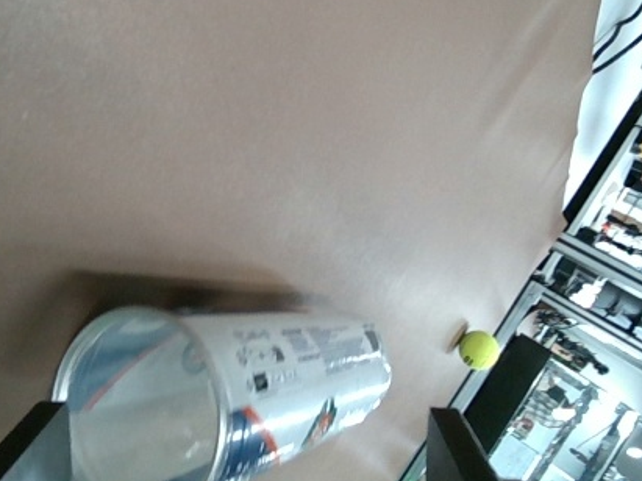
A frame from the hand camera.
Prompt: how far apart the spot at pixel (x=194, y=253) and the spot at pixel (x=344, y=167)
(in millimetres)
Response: about 114 mm

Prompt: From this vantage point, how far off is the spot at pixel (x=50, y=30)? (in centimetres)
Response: about 15.3 cm

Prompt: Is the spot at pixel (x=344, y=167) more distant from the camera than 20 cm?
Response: yep

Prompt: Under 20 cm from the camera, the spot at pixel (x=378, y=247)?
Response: nope

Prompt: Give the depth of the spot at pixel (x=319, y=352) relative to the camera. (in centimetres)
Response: about 29.8 cm

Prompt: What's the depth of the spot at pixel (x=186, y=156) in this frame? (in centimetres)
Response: about 22.6 cm

